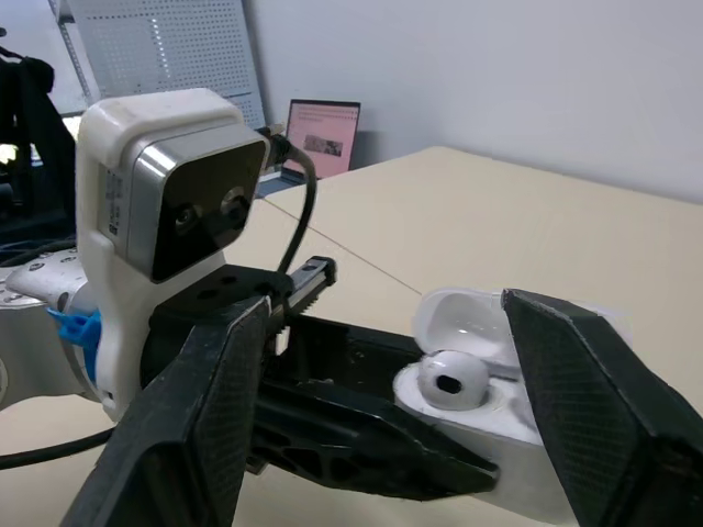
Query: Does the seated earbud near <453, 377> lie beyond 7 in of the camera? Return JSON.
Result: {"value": false}
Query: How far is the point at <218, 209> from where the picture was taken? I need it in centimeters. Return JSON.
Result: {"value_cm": 12.1}
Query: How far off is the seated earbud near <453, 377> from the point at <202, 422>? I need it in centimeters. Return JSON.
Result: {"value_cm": 5.6}
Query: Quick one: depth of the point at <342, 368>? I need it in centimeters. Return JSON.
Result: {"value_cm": 13.2}
